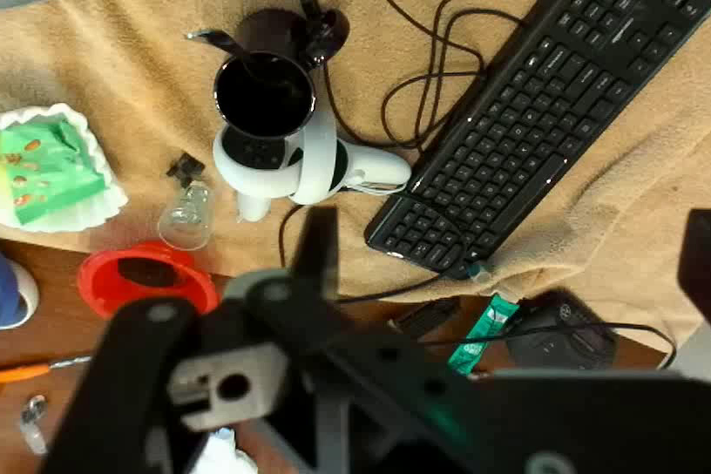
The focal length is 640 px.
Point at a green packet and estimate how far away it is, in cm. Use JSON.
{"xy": [55, 179], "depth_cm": 59.9}
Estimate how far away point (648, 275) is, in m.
0.760
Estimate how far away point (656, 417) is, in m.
0.088
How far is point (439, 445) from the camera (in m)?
0.073
